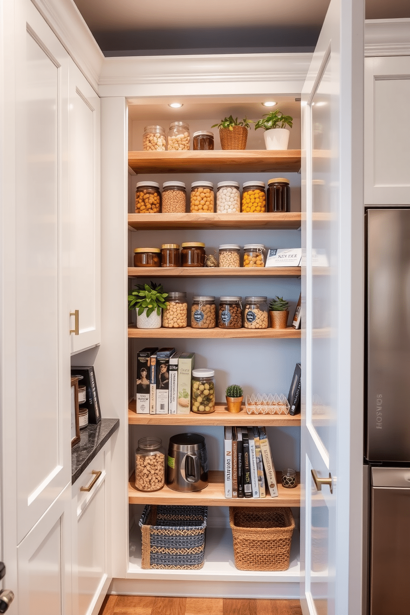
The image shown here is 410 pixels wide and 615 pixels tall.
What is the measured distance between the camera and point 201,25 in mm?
1985

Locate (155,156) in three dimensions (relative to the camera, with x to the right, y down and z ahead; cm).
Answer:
(-22, -67, 199)

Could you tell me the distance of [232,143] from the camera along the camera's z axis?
203cm

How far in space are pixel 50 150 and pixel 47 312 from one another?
1.57ft

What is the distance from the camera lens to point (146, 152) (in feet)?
6.56

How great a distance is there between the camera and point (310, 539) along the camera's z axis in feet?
5.05

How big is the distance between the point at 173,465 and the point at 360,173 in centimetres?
155

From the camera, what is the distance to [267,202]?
2.07 m

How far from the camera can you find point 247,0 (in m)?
1.79

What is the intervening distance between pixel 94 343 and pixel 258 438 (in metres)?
0.86

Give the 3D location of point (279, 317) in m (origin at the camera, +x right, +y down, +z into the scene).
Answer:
(0.34, 0.05, 2.05)

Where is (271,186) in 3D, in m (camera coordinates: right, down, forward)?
(0.31, -0.55, 2.04)

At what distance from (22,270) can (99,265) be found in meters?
0.84

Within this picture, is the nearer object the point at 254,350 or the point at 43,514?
the point at 43,514

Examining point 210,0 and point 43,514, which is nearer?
point 43,514

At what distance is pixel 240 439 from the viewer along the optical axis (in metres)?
2.03

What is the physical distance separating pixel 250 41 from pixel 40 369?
1843 mm

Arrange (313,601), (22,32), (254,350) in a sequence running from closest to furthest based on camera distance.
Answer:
1. (22,32)
2. (313,601)
3. (254,350)

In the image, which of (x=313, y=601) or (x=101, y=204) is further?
(x=101, y=204)

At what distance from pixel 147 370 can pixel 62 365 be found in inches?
26.0

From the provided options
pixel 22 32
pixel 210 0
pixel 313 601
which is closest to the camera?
pixel 22 32

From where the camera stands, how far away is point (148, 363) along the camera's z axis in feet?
6.68

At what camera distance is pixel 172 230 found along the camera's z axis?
2303mm
